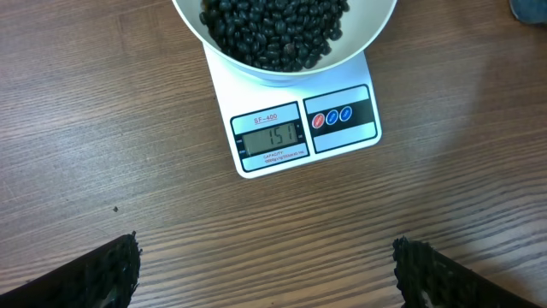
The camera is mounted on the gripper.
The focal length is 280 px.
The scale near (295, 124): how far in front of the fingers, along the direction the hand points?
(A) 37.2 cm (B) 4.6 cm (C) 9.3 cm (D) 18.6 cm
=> D
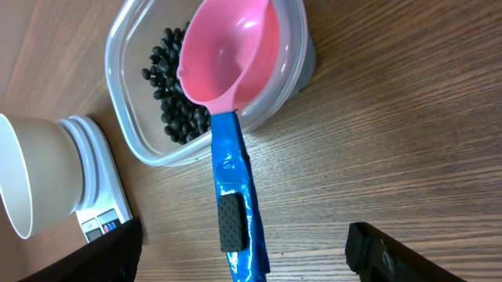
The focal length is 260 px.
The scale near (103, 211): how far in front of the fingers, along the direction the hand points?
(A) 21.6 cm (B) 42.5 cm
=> A
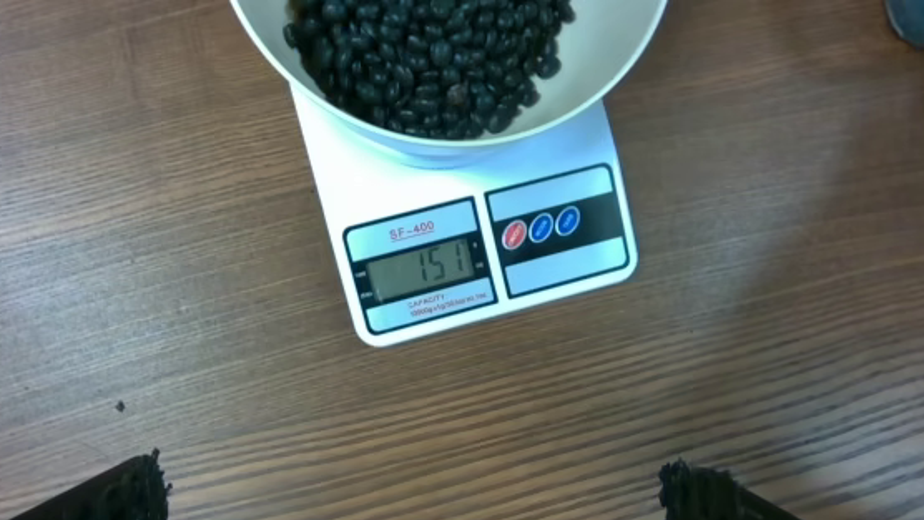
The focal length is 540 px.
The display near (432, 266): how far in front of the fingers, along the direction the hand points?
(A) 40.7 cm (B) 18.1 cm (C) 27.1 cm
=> B
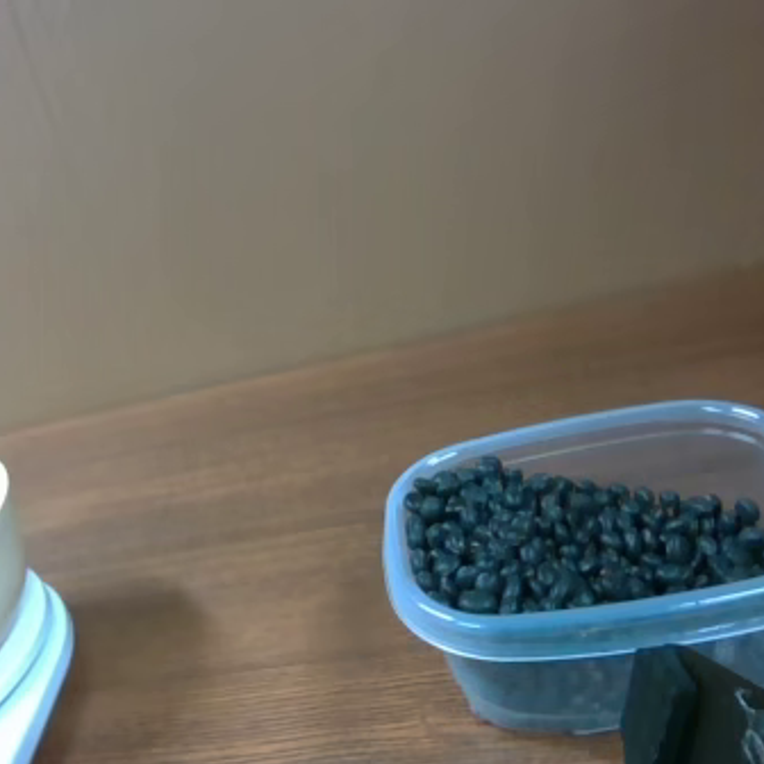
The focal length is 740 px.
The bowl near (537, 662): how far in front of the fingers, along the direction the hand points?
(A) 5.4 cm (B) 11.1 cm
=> B
